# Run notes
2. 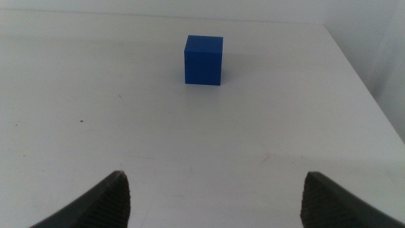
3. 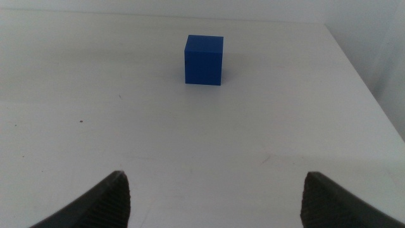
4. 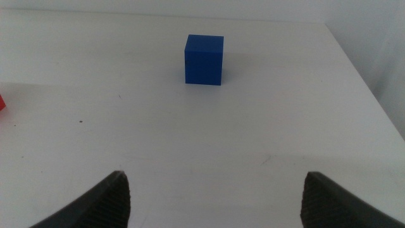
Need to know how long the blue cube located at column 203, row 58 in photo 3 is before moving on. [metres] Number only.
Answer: 0.07
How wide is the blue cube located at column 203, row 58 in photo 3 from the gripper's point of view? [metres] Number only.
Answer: 0.05
